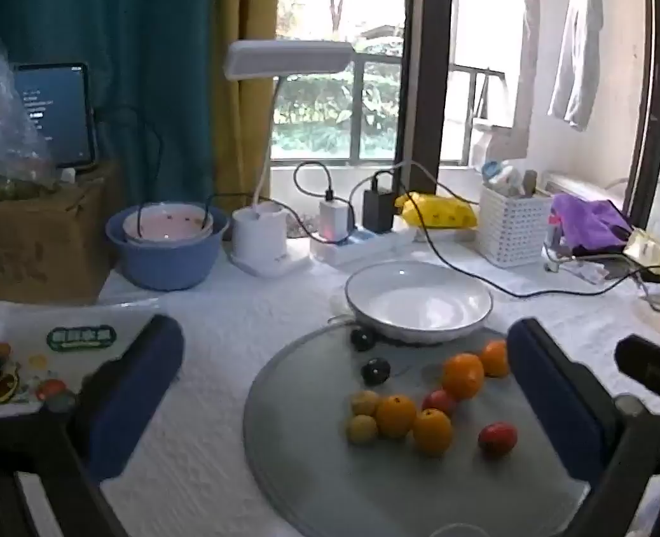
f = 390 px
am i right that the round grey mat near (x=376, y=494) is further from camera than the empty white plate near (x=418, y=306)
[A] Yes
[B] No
B
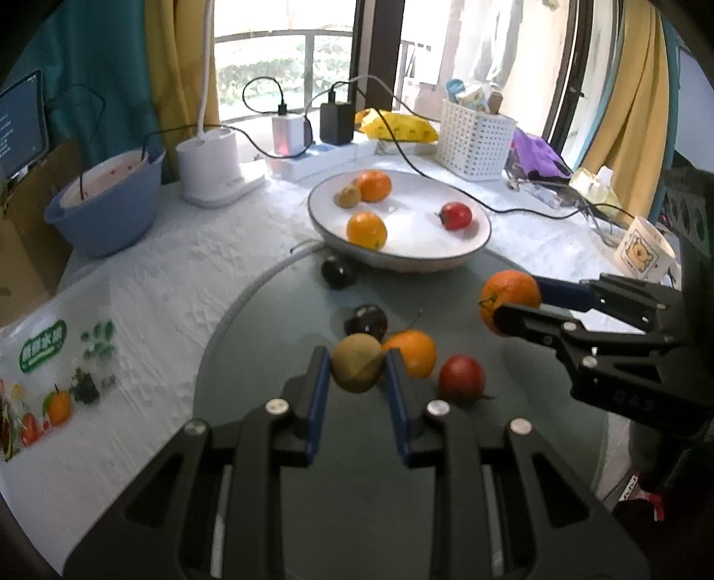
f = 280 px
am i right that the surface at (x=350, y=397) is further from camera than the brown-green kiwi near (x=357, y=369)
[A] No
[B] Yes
B
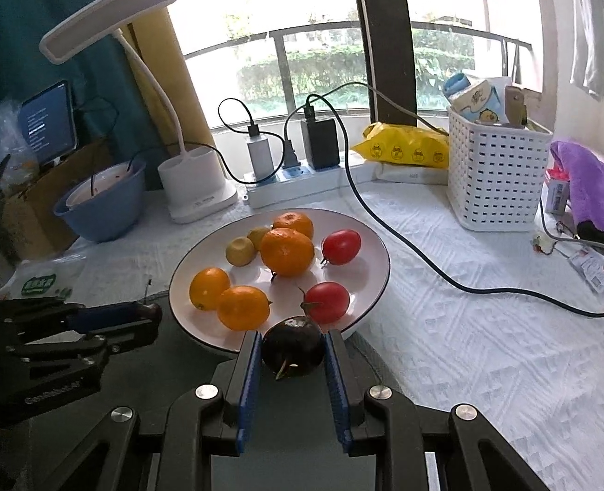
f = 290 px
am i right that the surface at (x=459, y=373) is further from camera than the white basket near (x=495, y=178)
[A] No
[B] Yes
A
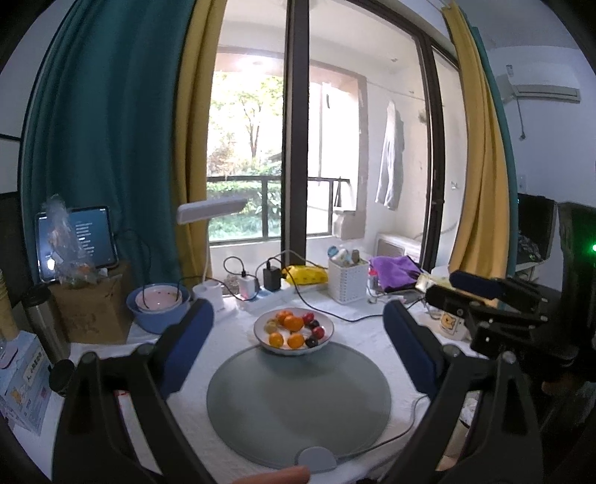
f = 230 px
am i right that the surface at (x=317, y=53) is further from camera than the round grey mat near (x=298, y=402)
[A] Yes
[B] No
A
